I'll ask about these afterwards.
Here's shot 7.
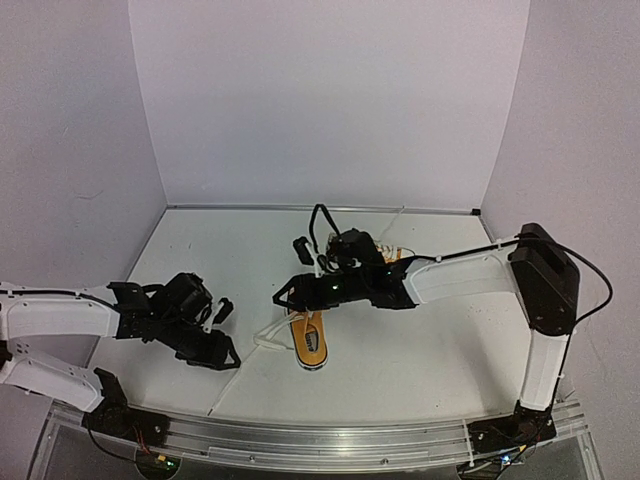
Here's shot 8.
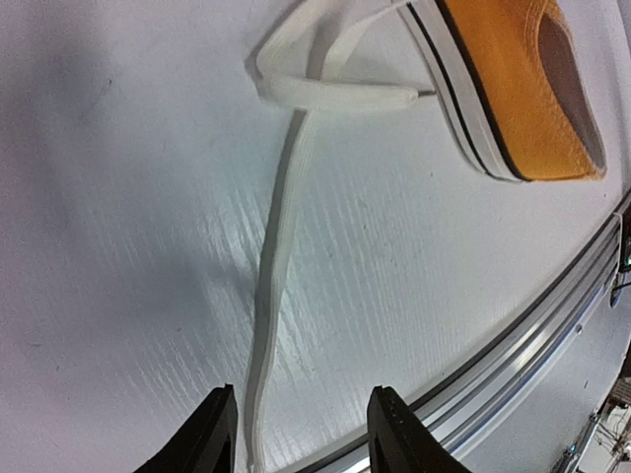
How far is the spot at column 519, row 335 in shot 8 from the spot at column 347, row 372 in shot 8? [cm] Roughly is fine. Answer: ~16 centimetres
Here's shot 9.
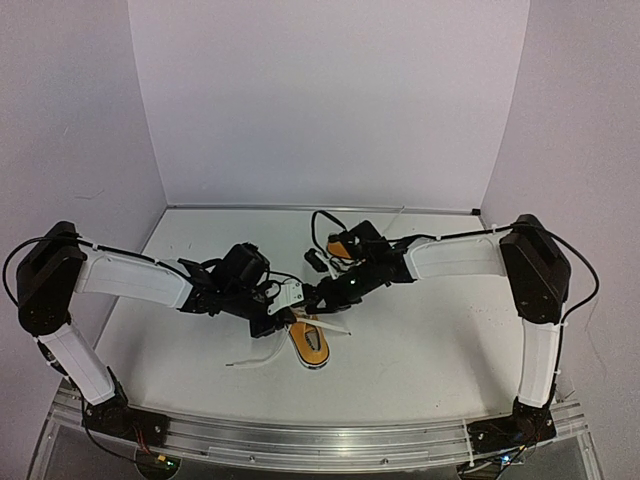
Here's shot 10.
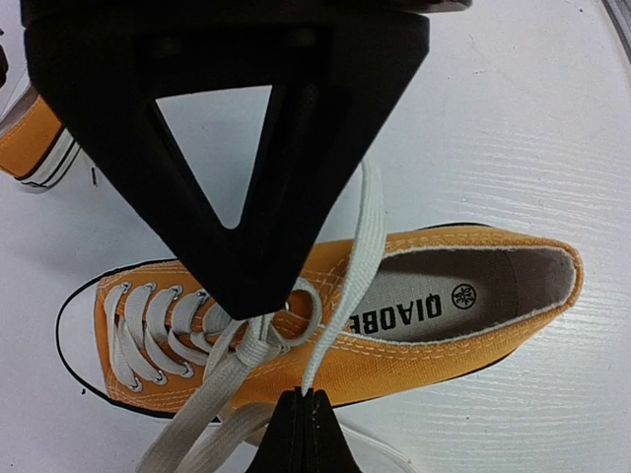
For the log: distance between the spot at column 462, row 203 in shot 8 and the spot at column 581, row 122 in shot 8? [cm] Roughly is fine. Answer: ~8 centimetres
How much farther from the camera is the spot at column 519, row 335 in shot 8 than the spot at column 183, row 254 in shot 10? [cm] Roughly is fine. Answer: 15 centimetres
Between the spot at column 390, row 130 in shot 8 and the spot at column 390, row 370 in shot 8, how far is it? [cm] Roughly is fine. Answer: ~13 centimetres
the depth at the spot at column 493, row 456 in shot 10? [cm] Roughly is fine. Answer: ~13 centimetres
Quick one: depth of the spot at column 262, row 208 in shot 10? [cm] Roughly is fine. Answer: ~8 centimetres
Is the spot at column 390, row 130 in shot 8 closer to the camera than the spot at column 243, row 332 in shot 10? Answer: no
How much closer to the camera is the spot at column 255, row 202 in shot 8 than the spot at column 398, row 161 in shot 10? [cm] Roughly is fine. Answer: 5 centimetres
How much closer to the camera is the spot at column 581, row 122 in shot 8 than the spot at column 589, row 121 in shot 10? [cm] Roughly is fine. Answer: 4 centimetres
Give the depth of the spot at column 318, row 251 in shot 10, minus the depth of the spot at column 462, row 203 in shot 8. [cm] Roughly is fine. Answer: -7 centimetres
